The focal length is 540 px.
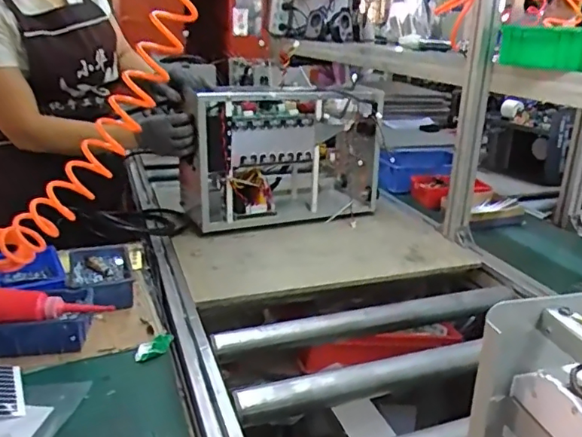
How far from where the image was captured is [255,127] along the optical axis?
125.3cm

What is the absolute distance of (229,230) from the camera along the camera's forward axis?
1.260 m

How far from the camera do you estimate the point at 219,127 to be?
3.977 ft

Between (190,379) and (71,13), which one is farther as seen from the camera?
(71,13)

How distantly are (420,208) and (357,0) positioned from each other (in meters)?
1.598

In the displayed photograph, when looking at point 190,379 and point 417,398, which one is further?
point 417,398

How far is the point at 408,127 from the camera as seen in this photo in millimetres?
2743

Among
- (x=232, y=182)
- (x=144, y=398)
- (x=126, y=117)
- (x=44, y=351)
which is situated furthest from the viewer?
(x=232, y=182)

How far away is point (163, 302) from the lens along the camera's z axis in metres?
0.911

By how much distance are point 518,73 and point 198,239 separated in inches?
29.43

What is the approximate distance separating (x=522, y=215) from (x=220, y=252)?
0.788 meters

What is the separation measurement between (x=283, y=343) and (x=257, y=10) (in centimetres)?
205.7

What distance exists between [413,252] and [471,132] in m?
0.300

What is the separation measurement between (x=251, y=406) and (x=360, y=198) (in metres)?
0.796

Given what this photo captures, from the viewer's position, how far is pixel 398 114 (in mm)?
2711

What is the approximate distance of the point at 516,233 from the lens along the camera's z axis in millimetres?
1356

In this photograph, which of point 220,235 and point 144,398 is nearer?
point 144,398

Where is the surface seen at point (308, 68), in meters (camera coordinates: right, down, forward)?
(0.073, -0.619, 2.223)

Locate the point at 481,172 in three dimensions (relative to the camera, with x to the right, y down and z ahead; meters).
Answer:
(0.638, -0.153, 1.764)

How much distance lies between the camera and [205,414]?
66.0cm

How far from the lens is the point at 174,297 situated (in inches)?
36.48

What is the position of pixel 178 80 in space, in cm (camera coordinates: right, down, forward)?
(-26.2, -32.2, 126.6)

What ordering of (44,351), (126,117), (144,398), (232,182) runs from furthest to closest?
1. (232,182)
2. (126,117)
3. (44,351)
4. (144,398)
